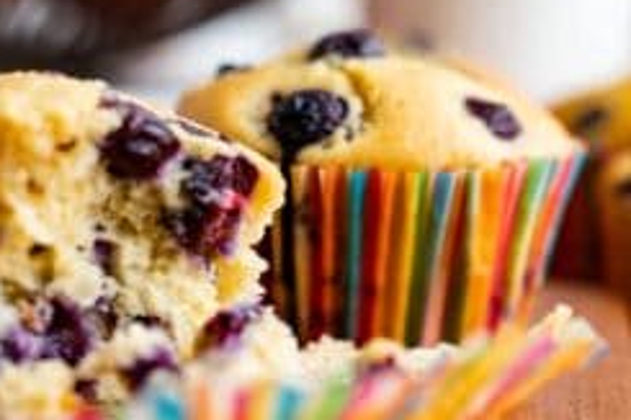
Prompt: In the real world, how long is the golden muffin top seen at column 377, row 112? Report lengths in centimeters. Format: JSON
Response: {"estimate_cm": 7.1}

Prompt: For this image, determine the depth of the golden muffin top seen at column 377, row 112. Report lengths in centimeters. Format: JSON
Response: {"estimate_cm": 49.9}

